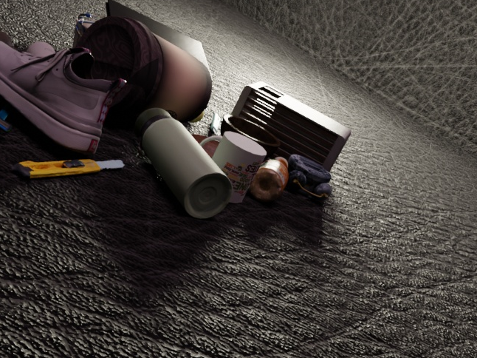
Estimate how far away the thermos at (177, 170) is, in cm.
102.8
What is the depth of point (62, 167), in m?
0.902
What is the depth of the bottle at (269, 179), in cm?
119.4
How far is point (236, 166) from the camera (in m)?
1.046
